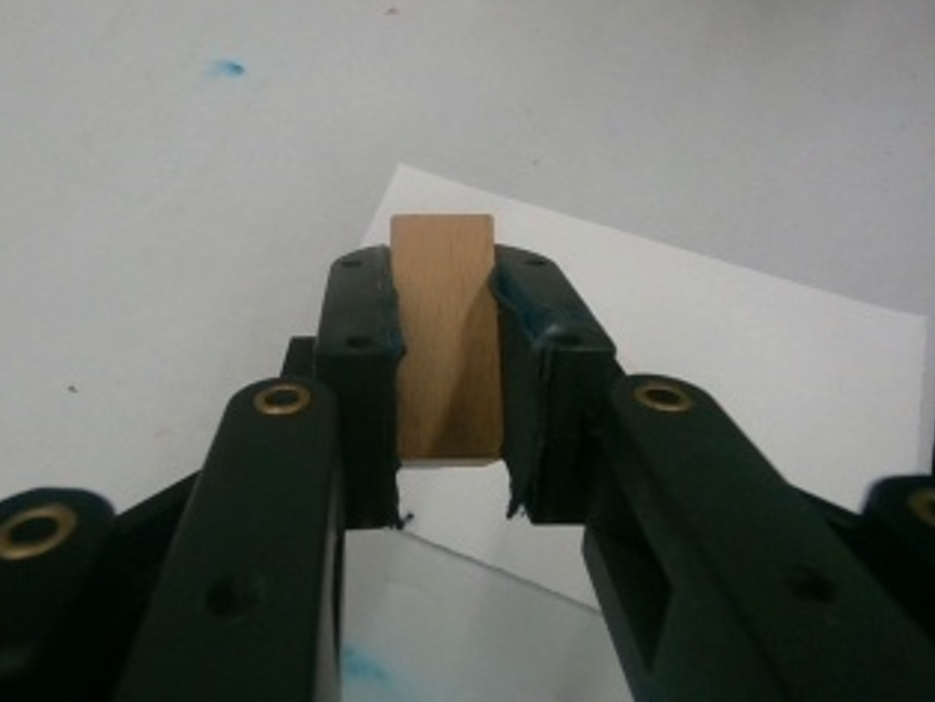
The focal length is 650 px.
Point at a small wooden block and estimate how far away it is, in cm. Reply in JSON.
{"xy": [442, 245], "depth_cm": 10.8}
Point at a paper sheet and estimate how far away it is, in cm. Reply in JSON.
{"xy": [802, 355], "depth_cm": 16.8}
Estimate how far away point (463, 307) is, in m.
0.105
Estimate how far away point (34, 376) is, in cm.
18.3
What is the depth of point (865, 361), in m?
0.167
